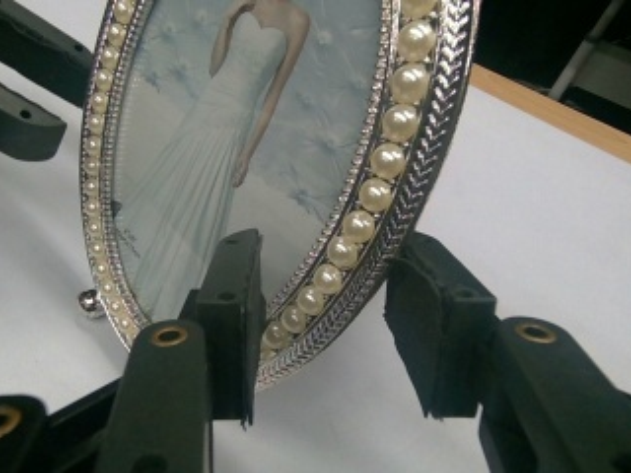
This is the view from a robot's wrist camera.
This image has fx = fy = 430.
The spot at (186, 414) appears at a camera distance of 50 mm.
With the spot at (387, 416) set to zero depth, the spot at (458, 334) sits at -98 mm.
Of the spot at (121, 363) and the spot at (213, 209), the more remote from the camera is the spot at (121, 363).
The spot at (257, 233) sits 99 mm from the camera.
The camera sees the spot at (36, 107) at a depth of 129 mm.
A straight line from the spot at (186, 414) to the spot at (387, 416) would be 137 mm long.
